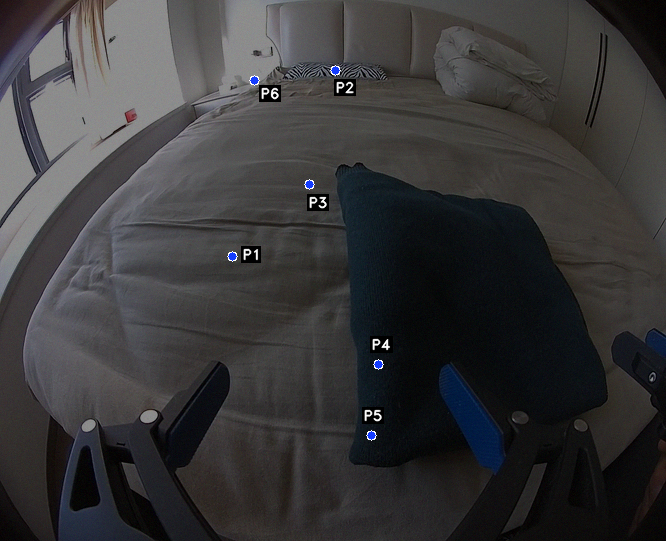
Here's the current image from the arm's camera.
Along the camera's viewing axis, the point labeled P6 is 133.4 cm out.
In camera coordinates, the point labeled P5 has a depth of 10.6 cm.
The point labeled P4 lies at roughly 12.0 cm from the camera.
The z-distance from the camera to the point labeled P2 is 106.3 cm.
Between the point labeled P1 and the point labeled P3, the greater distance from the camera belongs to the point labeled P3.
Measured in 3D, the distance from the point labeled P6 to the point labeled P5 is 207.6 cm.
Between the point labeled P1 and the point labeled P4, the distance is 17.1 cm.
